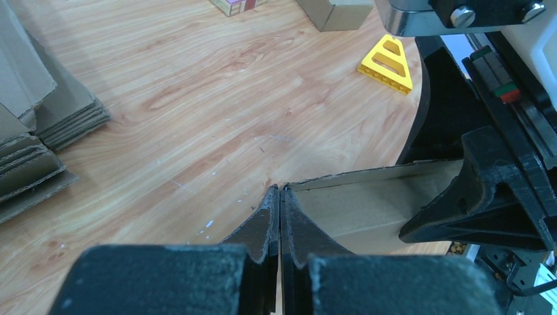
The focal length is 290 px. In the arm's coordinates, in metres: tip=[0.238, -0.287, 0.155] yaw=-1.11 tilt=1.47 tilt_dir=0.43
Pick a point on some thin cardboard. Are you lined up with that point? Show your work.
Thin cardboard: at (360, 203)
Spot straight below the gripper: (238, 258)
Error right in the image ≈ 0.052 m
Error up in the image ≈ 0.003 m
Image right, in the arm's axes = (cos(yaw), sin(yaw)) = (cos(-1.11), sin(-1.11)) = (0.445, -0.896)
Image up, in the arm's axes = (-sin(yaw), cos(yaw)) = (0.896, 0.445)
Move = error right × image right + error up × image up = 0.052 × (0.445, -0.896) + 0.003 × (0.896, 0.445) = (0.026, -0.045) m
New position = tip + move = (0.238, -0.287) + (0.026, -0.045) = (0.264, -0.332) m
Length of the move = √(0.026² + (-0.045)²) = 0.052 m
Lined up (within 0.02 m)? 0.052 ≥ 0.02, so no
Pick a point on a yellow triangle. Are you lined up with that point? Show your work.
Yellow triangle: at (383, 65)
Spot straight below the gripper: (238, 258)
Error right in the image ≈ 0.222 m
Error up in the image ≈ 0.344 m
Image right, in the arm's axes = (cos(yaw), sin(yaw)) = (cos(-1.11), sin(-1.11)) = (0.445, -0.896)
Image up, in the arm's axes = (-sin(yaw), cos(yaw)) = (0.896, 0.445)
Move = error right × image right + error up × image up = 0.222 × (0.445, -0.896) + 0.344 × (0.896, 0.445) = (0.407, -0.046) m
New position = tip + move = (0.238, -0.287) + (0.407, -0.046) = (0.645, -0.333) m
Length of the move = √(0.407² + (-0.046)²) = 0.410 m
Lined up (within 0.02 m)? 0.410 ≥ 0.02, so no
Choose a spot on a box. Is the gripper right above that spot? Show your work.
Box: at (335, 14)
Spot straight below the gripper: (238, 258)
Error right in the image ≈ 0.117 m
Error up in the image ≈ 0.391 m
Image right, in the arm's axes = (cos(yaw), sin(yaw)) = (cos(-1.11), sin(-1.11)) = (0.445, -0.896)
Image up, in the arm's axes = (-sin(yaw), cos(yaw)) = (0.896, 0.445)
Move = error right × image right + error up × image up = 0.117 × (0.445, -0.896) + 0.391 × (0.896, 0.445) = (0.402, 0.069) m
New position = tip + move = (0.238, -0.287) + (0.402, 0.069) = (0.640, -0.218) m
Length of the move = √(0.402² + 0.069²) = 0.408 m
Lined up (within 0.02 m)? 0.408 ≥ 0.02, so no
